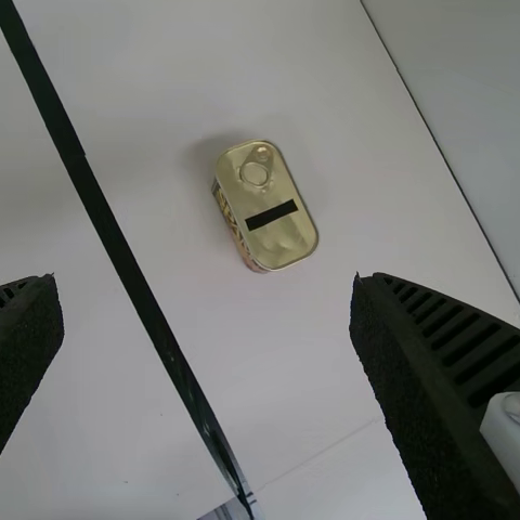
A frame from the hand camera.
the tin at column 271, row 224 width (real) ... 6.1 centimetres
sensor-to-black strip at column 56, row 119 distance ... 35.6 centimetres
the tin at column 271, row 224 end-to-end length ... 10.0 centimetres
